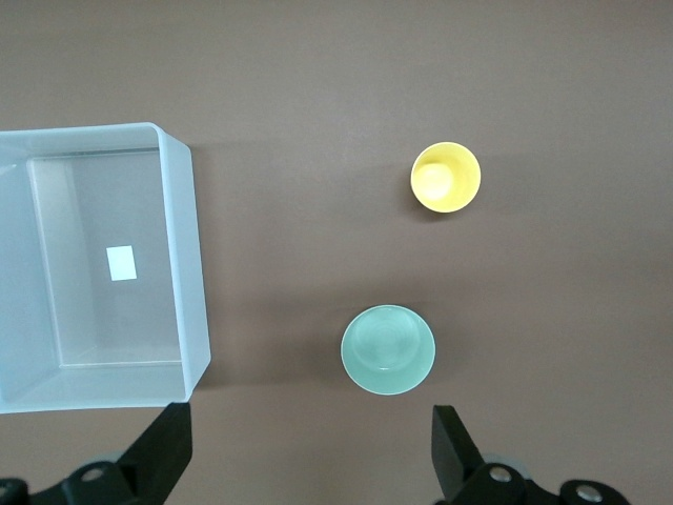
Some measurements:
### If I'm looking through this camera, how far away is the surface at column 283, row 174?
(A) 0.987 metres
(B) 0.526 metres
(B) 0.526 metres

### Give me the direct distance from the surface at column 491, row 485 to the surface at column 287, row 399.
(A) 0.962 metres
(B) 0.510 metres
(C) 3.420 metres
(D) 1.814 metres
(B) 0.510 metres

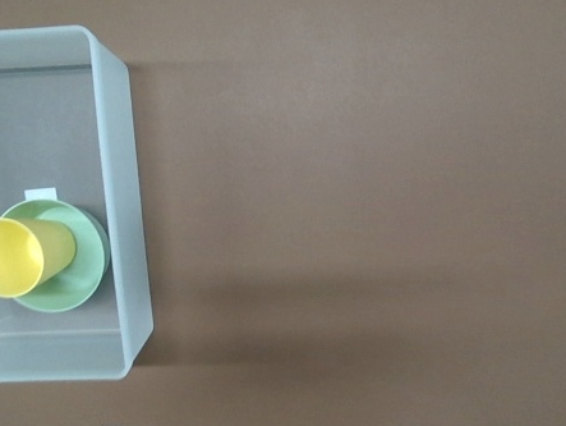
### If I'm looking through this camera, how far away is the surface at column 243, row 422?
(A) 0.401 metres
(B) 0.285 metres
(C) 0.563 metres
(C) 0.563 metres

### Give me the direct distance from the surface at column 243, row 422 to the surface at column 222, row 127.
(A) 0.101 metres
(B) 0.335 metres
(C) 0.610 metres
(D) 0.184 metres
(B) 0.335 metres

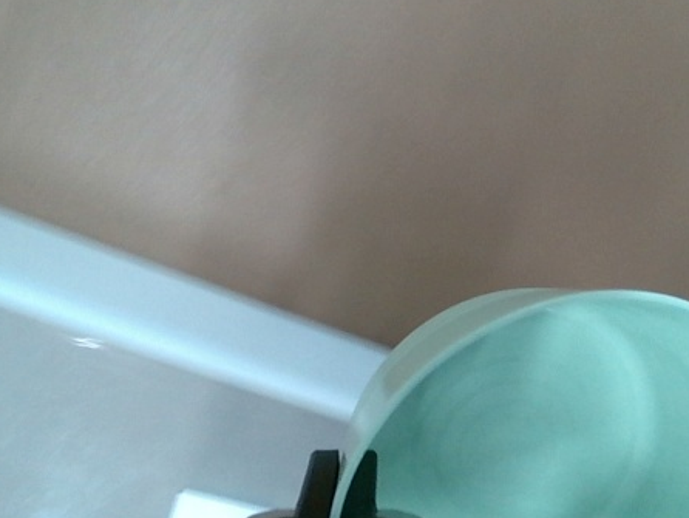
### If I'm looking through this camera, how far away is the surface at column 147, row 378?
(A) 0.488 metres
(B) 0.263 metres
(B) 0.263 metres

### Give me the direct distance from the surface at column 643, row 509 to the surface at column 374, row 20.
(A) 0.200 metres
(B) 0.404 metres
(A) 0.200 metres

